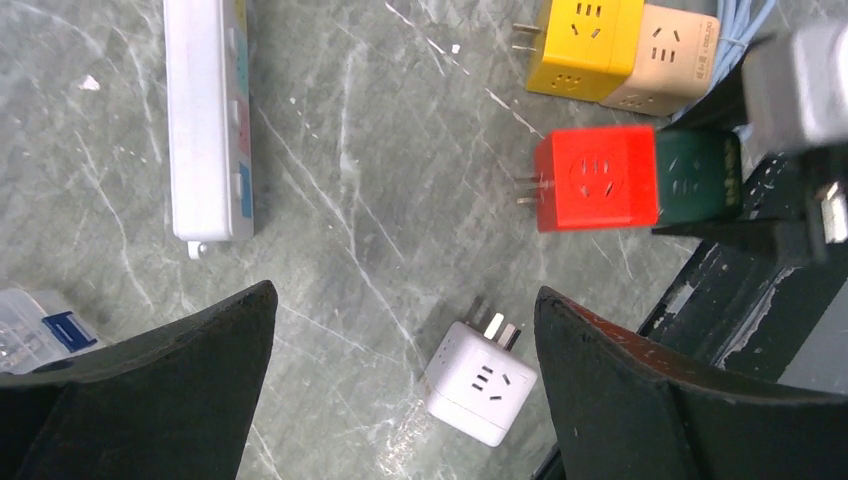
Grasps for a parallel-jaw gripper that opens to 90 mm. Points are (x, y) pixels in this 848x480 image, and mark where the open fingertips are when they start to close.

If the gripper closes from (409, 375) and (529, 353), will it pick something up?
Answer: Yes

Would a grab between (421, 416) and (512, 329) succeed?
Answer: Yes

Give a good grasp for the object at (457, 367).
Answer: [[468, 439], [472, 315]]

